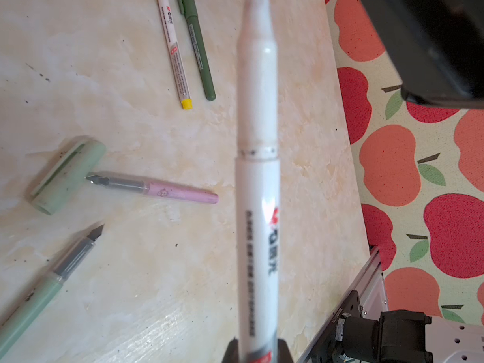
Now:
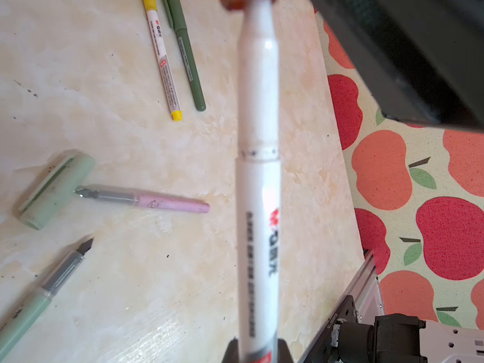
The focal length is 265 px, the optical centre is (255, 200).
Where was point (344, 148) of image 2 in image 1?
[352, 142]
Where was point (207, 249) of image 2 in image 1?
[214, 240]
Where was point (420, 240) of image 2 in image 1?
[427, 237]
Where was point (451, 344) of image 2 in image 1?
[457, 340]
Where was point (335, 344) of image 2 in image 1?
[339, 338]
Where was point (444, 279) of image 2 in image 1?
[451, 276]
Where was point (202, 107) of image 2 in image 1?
[212, 97]
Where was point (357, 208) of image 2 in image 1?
[364, 204]
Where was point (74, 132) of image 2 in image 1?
[85, 118]
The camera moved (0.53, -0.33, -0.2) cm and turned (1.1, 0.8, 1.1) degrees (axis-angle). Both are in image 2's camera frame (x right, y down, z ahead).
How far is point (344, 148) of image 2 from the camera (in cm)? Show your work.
Same point in image 1: (352, 142)
Lens distortion: small
With the camera's turn undone = (352, 142) rotated by (-1.1, -0.8, -1.1) degrees = (346, 146)
Parallax in x = 346 − 344 = 2 px, too small to triangulate
Estimated depth ≈ 70.6 cm
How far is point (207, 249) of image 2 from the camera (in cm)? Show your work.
Same point in image 1: (214, 240)
Lens distortion: small
With the camera's turn undone = (214, 240) rotated by (-1.1, -0.8, -1.1) degrees = (211, 246)
Parallax in x = 211 − 207 = 4 px, too small to triangulate
Estimated depth ≈ 28.3 cm
